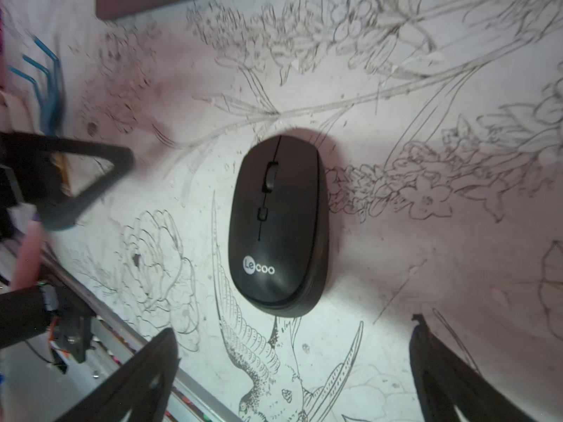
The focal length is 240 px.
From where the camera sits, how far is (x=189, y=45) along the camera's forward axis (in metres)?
0.19

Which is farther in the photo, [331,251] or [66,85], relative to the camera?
[66,85]

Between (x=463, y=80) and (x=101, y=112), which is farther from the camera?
(x=101, y=112)

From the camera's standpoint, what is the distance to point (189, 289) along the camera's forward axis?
20.7cm

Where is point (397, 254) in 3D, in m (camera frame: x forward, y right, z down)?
(0.118, 0.059, 0.020)

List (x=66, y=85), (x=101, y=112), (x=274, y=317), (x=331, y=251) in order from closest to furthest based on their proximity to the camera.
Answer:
(x=331, y=251) → (x=274, y=317) → (x=101, y=112) → (x=66, y=85)

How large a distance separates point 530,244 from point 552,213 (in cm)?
1.3

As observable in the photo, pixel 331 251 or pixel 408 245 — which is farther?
pixel 331 251

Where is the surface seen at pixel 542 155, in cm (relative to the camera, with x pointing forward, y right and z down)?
(8.8, 10.2, -2.0)

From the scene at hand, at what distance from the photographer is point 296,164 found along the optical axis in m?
0.12

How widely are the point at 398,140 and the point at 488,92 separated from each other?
38 millimetres

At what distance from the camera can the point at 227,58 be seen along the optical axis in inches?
6.57

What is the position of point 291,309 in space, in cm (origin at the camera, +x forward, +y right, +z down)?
(12.7, 0.6, 4.9)

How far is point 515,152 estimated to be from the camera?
0.301ft

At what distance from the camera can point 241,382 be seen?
0.18 meters

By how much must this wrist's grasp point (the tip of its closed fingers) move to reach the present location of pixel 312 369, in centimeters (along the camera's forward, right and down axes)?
(5.3, 1.5, 4.4)

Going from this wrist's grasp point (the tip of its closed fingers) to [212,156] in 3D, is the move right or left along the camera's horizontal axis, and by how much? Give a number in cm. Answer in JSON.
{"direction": "left", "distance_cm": 5.7}

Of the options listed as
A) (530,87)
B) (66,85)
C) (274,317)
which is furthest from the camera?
(66,85)

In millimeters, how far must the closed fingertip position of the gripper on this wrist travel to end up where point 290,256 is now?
37

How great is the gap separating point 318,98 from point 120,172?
14.6cm

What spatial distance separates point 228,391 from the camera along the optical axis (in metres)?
0.19

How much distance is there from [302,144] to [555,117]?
0.336 ft

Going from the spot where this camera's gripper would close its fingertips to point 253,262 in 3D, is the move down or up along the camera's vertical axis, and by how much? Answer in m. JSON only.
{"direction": "up", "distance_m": 0.023}

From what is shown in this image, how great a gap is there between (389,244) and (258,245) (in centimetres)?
6.9

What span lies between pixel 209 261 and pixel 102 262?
0.18 metres

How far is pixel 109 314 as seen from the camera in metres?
0.29

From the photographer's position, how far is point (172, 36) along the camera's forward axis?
0.20 meters
